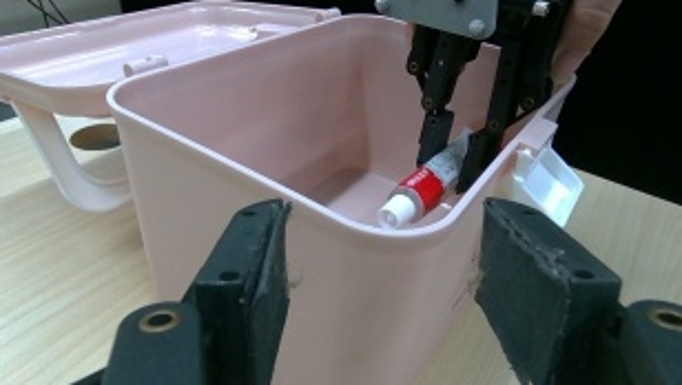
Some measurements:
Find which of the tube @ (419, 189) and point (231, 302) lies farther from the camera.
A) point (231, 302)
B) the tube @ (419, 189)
B
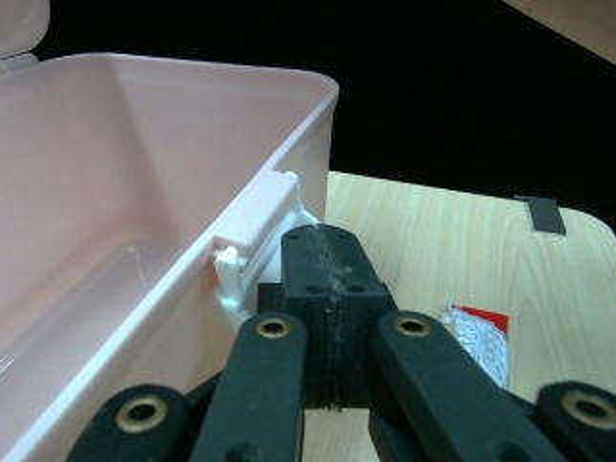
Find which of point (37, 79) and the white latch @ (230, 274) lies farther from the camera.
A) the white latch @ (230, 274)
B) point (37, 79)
B
